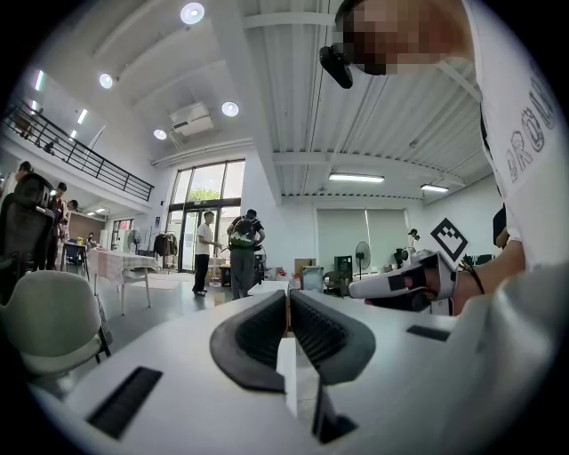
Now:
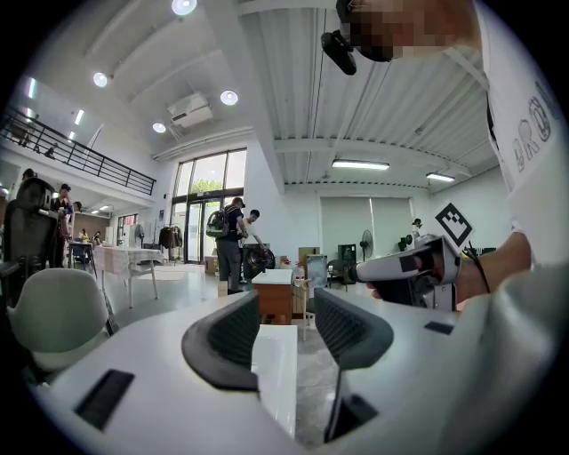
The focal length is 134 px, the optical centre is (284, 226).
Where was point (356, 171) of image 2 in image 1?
[351, 183]
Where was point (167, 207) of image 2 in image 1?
[163, 214]
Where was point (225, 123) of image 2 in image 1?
[225, 134]
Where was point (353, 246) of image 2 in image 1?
[349, 258]
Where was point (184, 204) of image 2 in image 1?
[181, 212]
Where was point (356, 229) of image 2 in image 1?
[351, 240]
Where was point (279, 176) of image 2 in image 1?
[277, 187]
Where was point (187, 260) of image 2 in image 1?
[181, 269]
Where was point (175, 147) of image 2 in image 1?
[175, 155]
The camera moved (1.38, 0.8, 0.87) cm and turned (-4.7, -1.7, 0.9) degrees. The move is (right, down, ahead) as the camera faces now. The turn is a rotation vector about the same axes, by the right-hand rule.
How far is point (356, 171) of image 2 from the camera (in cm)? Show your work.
Same point in image 1: (351, 183)
Lens distortion: too large to triangulate
Depth: about 312.1 cm
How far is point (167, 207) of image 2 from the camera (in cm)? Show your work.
Same point in image 1: (163, 214)
Lens distortion: too large to triangulate
Depth: about 439.9 cm
